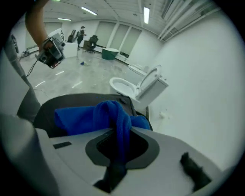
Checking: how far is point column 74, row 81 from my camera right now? 1.02 meters
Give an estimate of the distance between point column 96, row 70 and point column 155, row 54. 3.29 meters
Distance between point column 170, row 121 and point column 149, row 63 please 3.56 meters
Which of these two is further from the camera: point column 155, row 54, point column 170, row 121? Point column 155, row 54
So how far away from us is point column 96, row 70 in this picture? 1.61 meters
